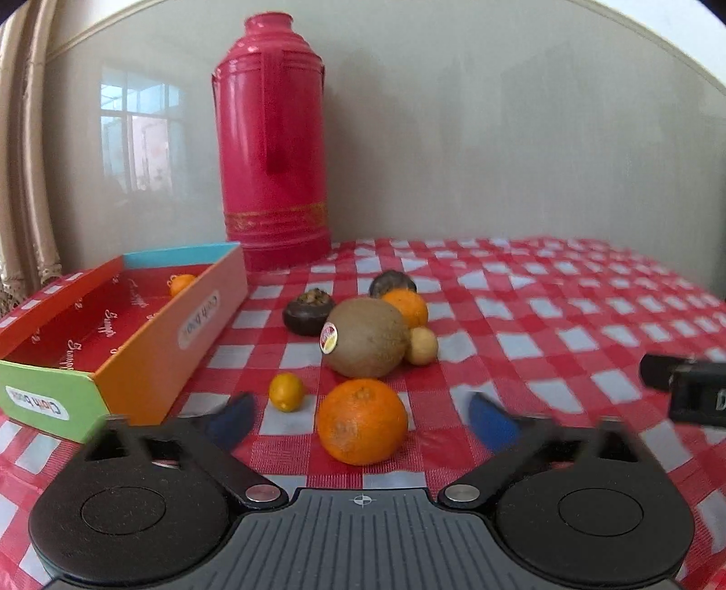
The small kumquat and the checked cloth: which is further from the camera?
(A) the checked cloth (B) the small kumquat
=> A
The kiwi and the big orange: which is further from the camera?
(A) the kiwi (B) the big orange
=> A
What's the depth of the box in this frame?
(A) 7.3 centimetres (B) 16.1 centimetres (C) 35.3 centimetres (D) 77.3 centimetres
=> B
